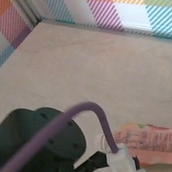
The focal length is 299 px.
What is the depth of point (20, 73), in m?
0.793
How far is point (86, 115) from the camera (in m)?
0.626
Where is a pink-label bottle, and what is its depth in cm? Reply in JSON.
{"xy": [165, 141], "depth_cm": 46.1}
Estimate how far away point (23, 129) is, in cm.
23.3
